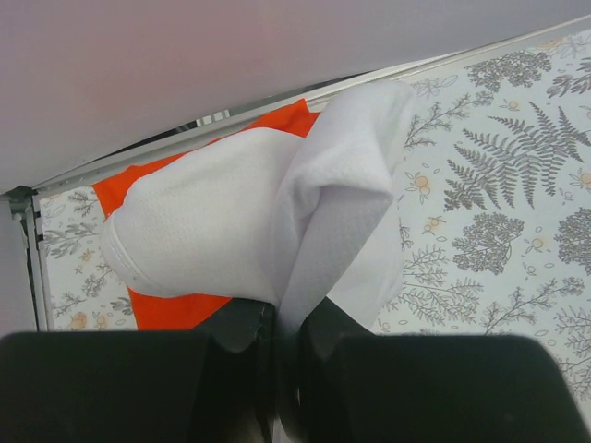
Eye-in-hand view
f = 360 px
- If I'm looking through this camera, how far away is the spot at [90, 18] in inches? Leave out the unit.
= 9.5
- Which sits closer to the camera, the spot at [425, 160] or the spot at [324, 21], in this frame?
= spot at [324, 21]
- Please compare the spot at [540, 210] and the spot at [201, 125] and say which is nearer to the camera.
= spot at [540, 210]
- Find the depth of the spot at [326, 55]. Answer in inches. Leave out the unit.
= 14.0
